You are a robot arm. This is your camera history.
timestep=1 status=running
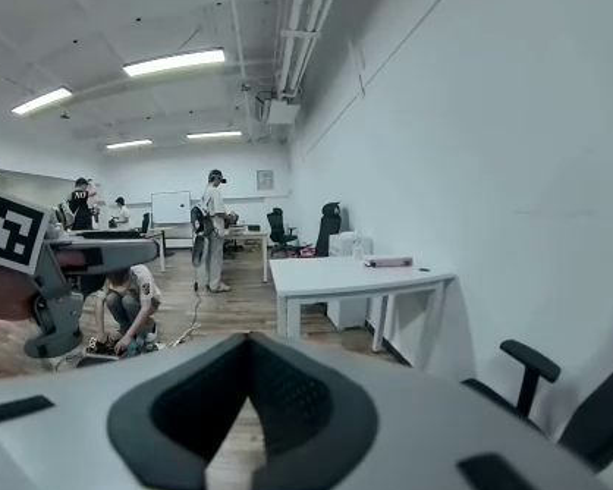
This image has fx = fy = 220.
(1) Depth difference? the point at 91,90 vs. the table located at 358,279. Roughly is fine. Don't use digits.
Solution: One hundred centimetres
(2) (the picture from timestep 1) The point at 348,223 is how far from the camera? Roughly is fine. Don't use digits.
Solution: Two hundred forty-five centimetres
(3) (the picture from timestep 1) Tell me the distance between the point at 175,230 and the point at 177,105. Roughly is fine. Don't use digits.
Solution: Three hundred twenty-eight centimetres
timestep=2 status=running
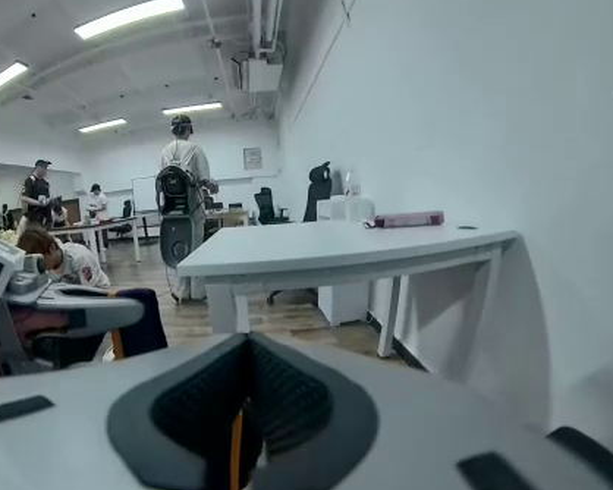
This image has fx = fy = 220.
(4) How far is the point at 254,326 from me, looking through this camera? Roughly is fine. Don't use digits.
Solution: One hundred forty-nine centimetres
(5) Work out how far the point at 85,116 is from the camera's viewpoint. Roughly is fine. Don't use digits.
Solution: Two hundred ninety-three centimetres
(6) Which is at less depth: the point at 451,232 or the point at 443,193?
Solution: The point at 451,232
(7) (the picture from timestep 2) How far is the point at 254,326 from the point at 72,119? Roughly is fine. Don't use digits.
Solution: Six hundred twenty centimetres
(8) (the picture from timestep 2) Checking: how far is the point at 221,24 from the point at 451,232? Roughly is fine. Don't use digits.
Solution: Three hundred fifty-eight centimetres
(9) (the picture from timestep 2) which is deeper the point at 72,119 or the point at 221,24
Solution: The point at 72,119
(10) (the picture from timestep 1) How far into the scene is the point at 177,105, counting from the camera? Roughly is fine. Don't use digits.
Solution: Three hundred forty-three centimetres
